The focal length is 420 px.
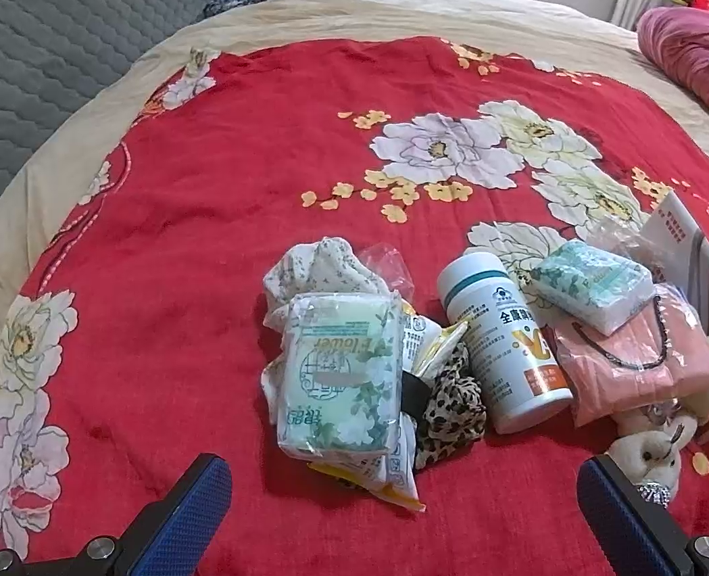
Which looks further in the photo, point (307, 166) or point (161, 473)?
point (307, 166)

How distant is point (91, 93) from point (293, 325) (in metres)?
0.763

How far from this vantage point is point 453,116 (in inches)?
18.58

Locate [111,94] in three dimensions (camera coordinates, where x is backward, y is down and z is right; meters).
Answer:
(-0.604, -0.357, -0.445)

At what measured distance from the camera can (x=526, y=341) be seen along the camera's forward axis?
216 millimetres

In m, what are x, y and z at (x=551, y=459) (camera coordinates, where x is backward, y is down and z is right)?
(-0.203, 0.096, 0.110)

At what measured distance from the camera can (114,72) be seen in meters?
0.689

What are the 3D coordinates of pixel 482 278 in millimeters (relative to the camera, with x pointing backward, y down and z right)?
(-246, -7, 78)

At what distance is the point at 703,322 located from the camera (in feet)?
0.690

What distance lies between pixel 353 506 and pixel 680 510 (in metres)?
0.196

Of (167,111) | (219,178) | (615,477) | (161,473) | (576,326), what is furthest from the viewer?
(167,111)

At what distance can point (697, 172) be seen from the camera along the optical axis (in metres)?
0.446

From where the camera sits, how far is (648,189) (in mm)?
405

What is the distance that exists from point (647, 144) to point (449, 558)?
611 mm

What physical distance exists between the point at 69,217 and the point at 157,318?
8.53 inches

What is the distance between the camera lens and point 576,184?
387mm

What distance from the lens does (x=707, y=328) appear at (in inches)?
8.11

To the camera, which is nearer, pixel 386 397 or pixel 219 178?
pixel 386 397

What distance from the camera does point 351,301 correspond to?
0.643 ft

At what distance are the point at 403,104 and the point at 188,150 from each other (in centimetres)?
26.5

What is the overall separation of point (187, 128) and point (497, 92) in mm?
418

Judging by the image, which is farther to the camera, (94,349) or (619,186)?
(619,186)

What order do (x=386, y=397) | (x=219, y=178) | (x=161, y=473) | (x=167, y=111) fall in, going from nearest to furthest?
(x=386, y=397)
(x=161, y=473)
(x=219, y=178)
(x=167, y=111)
